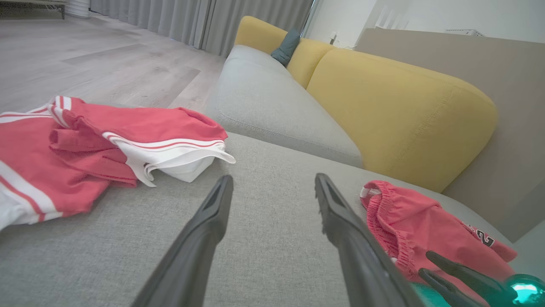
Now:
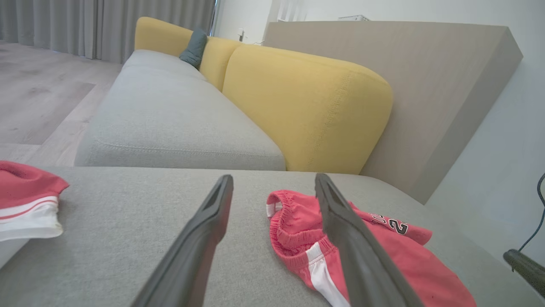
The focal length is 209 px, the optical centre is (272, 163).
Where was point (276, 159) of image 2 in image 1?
[356, 160]
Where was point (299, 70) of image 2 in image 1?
[395, 79]
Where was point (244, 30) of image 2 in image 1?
[337, 34]
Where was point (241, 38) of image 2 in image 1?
[332, 41]
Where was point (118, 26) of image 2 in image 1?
[223, 22]
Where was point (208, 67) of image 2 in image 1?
[296, 66]
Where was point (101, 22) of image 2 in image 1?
[211, 18]
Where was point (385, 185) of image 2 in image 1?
[469, 210]
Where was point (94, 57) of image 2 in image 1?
[200, 47]
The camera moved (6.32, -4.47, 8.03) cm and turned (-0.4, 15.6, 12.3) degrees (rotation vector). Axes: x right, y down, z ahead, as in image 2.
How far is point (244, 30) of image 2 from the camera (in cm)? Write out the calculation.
Match in image 1: (337, 34)
Lens distortion: small
Without the rotation = (337, 34) rotated by (0.4, -15.6, -12.3) degrees = (251, 31)
Shift in x = 251 - 244 = 7 px, too small to triangulate
Depth ≈ 201.7 cm
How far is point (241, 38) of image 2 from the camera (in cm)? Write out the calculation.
Match in image 1: (332, 41)
Lens distortion: small
Without the rotation = (332, 41) rotated by (0.4, -15.6, -12.3) degrees = (247, 38)
Shift in x = 247 - 241 = 6 px, too small to triangulate
Depth ≈ 208.5 cm
